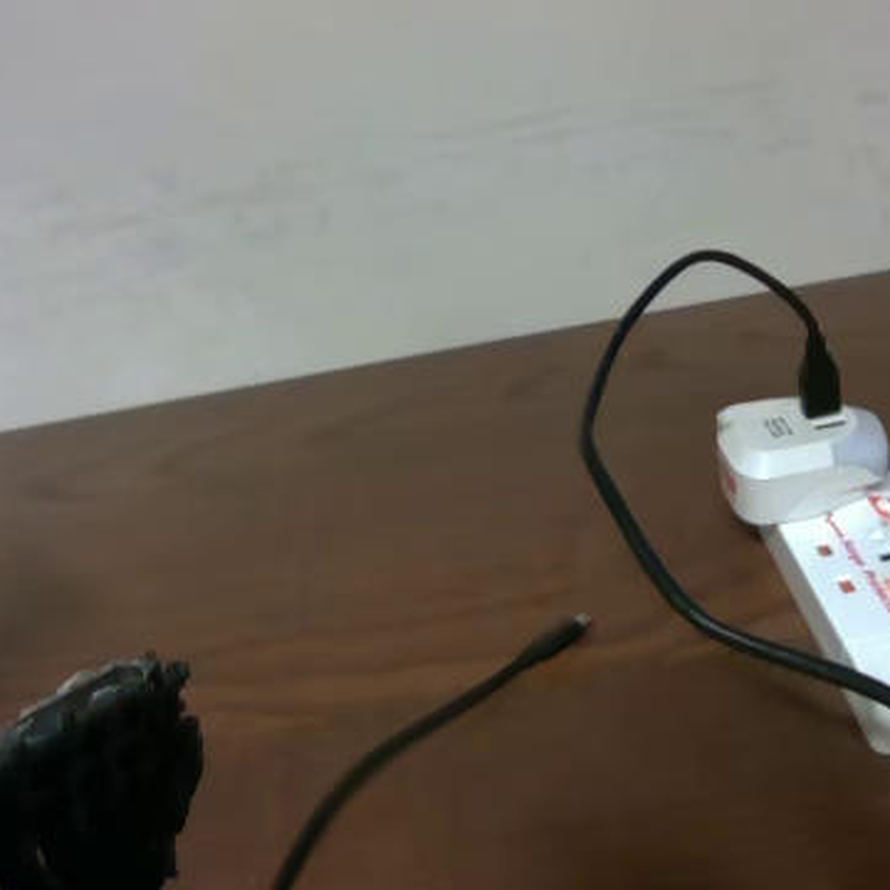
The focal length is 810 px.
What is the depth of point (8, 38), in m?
0.49
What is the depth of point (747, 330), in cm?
56.3
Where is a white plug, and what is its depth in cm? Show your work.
Position in the image: (799, 466)
Edge pixels: (720, 470), (886, 443)
Size in the image = sqrt((886 - 720)**2 + (470 - 443)**2) = 168 px
Physical size ~ 7.0 cm
Distance from the camera = focal length * physical size / size in the image = 810 * 7.0 / 168 = 33.8 cm
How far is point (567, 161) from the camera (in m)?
0.55
